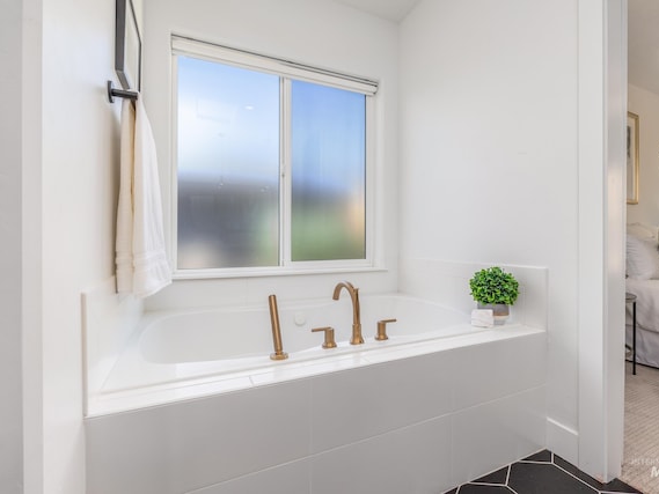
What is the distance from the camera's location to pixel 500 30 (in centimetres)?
180

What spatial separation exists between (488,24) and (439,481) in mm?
2278

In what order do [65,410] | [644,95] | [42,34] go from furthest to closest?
[644,95], [65,410], [42,34]

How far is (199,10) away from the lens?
198cm

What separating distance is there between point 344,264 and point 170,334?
49.5 inches

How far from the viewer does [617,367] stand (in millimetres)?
1380

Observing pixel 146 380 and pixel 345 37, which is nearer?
pixel 146 380

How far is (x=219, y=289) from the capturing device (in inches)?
81.0

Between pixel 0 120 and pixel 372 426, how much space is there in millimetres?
1223

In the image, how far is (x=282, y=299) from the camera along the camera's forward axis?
2.20 meters

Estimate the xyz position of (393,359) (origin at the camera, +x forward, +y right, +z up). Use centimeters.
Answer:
(120, 23, -41)

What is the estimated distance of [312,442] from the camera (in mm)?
1060

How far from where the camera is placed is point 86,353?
844 mm

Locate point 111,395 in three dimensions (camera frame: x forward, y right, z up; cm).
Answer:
(94, -61, -42)

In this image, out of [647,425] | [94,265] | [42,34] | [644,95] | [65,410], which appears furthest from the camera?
[644,95]

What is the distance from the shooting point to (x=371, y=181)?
261 cm

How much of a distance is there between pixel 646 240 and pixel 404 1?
2.85 meters

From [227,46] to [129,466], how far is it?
7.15ft

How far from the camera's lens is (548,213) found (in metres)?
1.55

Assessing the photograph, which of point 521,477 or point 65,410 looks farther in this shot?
point 521,477

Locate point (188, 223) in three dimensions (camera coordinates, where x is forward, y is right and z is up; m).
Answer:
(2.08, -0.88, 0.14)

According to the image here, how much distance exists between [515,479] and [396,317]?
1123 mm
